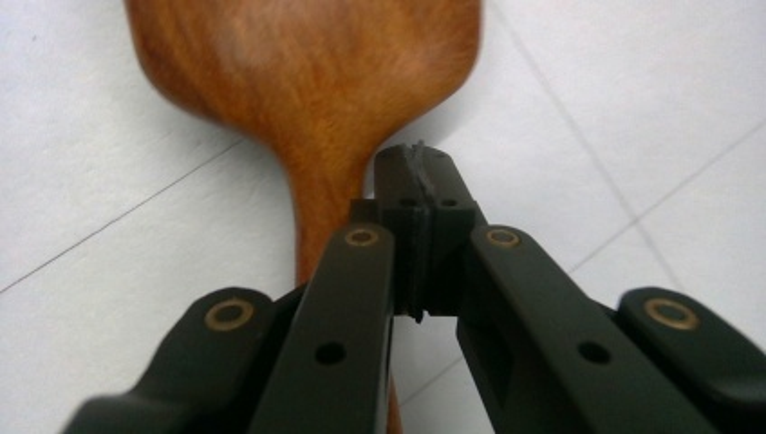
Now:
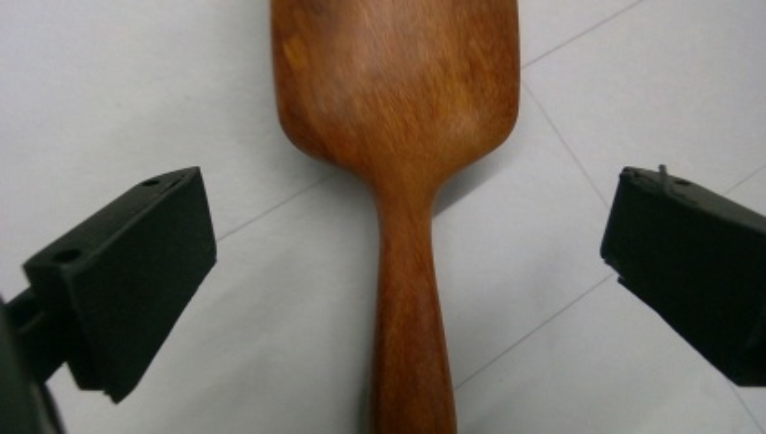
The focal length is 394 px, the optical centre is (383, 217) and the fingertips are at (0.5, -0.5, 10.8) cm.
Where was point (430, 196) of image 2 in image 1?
[360, 165]
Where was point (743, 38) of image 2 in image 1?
out of view
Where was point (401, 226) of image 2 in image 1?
[319, 209]
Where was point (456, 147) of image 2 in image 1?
[391, 95]
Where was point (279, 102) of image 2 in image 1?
[134, 35]
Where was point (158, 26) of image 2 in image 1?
out of view
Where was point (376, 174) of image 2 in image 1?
[279, 137]
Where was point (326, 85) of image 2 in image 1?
[195, 8]
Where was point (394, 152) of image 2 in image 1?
[301, 105]
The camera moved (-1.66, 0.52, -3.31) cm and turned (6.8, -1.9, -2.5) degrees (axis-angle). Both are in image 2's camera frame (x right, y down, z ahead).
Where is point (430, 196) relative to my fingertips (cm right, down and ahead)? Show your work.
In image 1: (360, 165)
Lens distortion: small
Corrected for the turn = (360, 165) rotated by (-6.8, 1.9, 2.5) degrees = (374, 211)
Disparity in x = 374 - 430 = -56 px
Pixels from centre = 374 - 383 = -9 px
Depth = (focal length × move right - pixels from centre × move ahead) / disparity = (394 × (-1.66) - (-9) × (-3.31)) / (-56) = (-654.04 - 29.79) / (-56) = -683.83 / (-56) = 12.2 cm
Right of the camera = (x - centre x) × depth / focal length = (430 - 383) × 12.2 / 394 = 1.5 cm
Down from the camera = (y - centre y) × depth / focal length = (196 - 217) × 12.2 / 394 = -0.7 cm
From the fingertips = (right, down, depth) - fingertips = (1.5, -0.7, 12.2) - (0.5, -0.5, 10.8) = (1.0, -0.2, 1.4) cm
If I closed now, would that point be between the fingertips? maybe
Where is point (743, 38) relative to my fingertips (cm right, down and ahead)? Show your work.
In image 1: out of view, so can't triangulate
Estimated depth ≈ 18.1 cm
Right of the camera ≈ 16.7 cm
Down from the camera ≈ -8.3 cm
From the fingertips = (right, down, depth) - fingertips = (16.7, -8.3, 18.1) - (0.5, -0.5, 10.8) = (16.2, -7.8, 7.3) cm
If I closed now, would that point be between the fingertips? no
